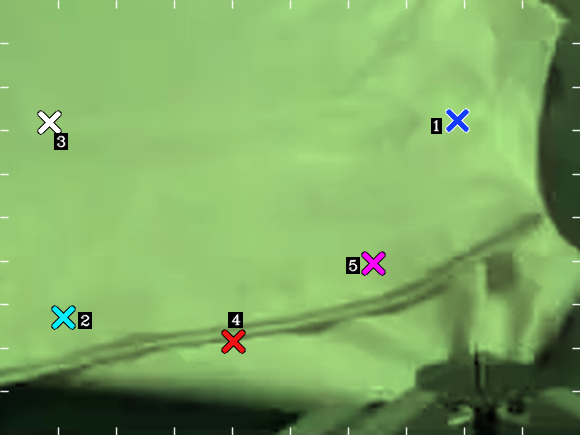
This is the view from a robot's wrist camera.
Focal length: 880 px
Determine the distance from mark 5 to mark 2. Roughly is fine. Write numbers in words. Eighty-eight millimetres
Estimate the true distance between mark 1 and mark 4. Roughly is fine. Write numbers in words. One hundred twenty-three millimetres
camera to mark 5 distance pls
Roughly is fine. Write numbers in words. Two hundred fifty-nine millimetres
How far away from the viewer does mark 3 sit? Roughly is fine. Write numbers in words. Three hundred fifty millimetres
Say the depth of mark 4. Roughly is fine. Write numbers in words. Two hundred forty-six millimetres
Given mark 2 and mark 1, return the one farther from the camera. Mark 1
